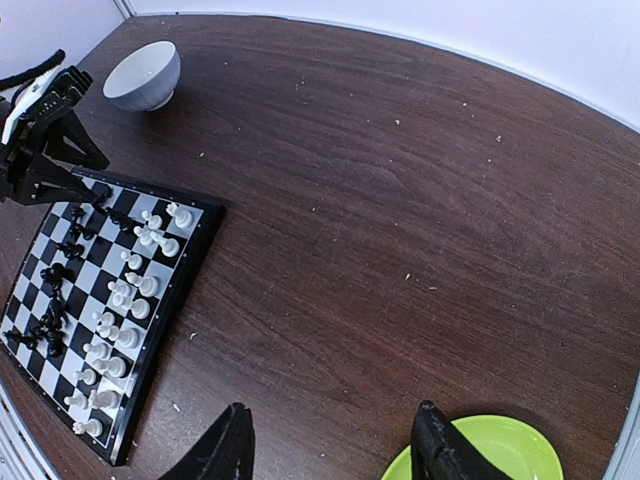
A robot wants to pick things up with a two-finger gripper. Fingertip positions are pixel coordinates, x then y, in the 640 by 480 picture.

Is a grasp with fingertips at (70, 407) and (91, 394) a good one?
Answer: Yes

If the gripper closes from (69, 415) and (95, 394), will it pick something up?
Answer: Yes

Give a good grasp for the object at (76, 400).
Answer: [[73, 408], [88, 394]]

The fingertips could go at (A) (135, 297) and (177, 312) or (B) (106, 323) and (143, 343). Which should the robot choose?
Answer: B

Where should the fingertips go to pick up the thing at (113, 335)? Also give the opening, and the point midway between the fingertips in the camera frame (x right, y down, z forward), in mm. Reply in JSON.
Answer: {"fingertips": [[116, 358], [131, 313]], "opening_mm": 44, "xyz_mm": [-178, 87, 256]}

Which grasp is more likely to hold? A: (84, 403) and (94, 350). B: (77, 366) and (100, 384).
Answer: B

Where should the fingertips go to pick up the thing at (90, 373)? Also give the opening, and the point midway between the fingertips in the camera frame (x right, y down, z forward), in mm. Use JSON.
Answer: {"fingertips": [[79, 369], [97, 383]], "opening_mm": 30, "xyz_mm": [-228, 134, 254]}

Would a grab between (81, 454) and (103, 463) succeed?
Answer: No

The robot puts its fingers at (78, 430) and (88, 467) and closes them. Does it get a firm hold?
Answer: No

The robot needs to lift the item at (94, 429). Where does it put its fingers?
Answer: [[87, 408], [96, 446]]

